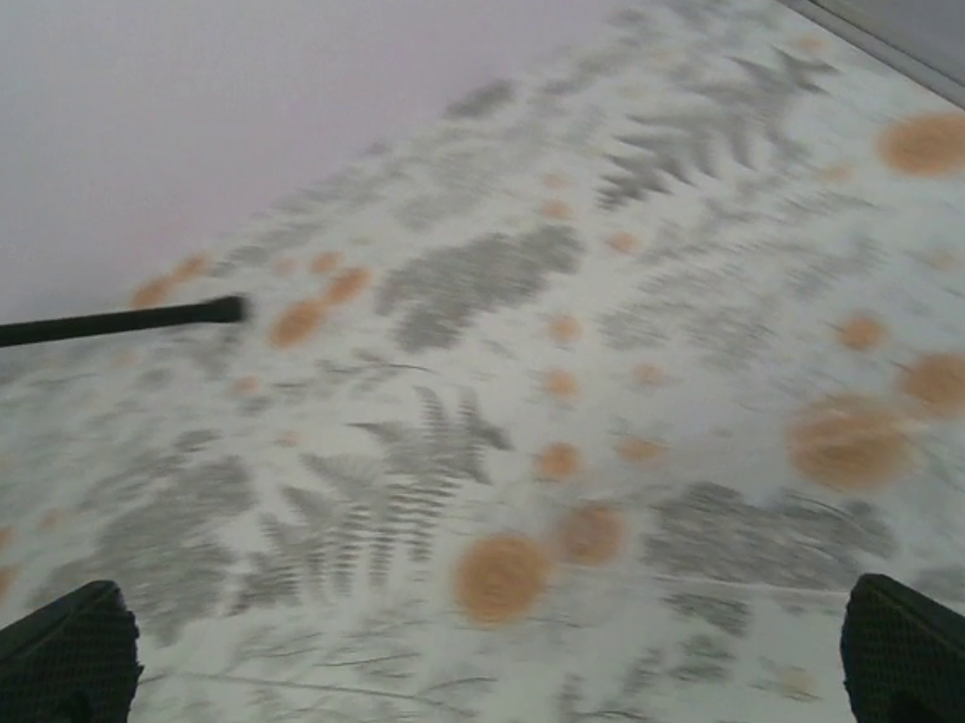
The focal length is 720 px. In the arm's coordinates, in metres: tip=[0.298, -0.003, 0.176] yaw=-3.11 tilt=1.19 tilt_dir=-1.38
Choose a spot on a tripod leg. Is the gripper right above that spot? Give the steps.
Tripod leg: pixel (20, 333)
Where the gripper would land: below the image
Error right in the image ≈ -0.326 m
Error up in the image ≈ 0.243 m
Image right, in the arm's axes = (cos(yaw), sin(yaw)) = (cos(-3.11), sin(-3.11)) = (-1.000, -0.032)
Image up, in the arm's axes = (-sin(yaw), cos(yaw)) = (0.032, -1.000)
Move = error right × image right + error up × image up = -0.326 × (-1.000, -0.032) + 0.243 × (0.032, -1.000) = (0.334, -0.233) m
Goal = tip + move = (0.298, -0.003) + (0.334, -0.233) = (0.632, -0.236) m
Distance to move = √(0.334² + (-0.233)²) = 0.407 m
Lined up (within 0.02 m)? 0.407 ≥ 0.02, so no
